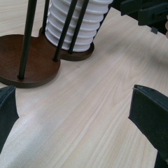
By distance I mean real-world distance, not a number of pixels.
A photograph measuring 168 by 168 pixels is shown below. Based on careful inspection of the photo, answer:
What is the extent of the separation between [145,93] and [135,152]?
0.12 metres

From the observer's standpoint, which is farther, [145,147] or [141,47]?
[141,47]

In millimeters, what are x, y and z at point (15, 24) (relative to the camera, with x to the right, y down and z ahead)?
(-131, -113, 271)

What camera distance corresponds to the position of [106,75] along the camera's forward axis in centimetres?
26.8

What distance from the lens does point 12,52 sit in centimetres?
20.3

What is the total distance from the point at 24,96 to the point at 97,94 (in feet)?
0.34

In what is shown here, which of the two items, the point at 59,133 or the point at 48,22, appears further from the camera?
the point at 48,22

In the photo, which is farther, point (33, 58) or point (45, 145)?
point (33, 58)

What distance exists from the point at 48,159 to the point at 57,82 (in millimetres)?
104

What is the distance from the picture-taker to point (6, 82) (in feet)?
0.57

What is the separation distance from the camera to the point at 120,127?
204 mm

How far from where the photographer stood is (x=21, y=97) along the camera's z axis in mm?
173

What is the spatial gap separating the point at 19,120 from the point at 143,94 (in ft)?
0.41

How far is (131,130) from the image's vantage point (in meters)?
0.21

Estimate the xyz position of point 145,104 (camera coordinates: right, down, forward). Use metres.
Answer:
(0.033, 0.011, 0.089)

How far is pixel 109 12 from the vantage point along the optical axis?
0.50 metres

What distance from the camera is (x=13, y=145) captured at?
0.447ft
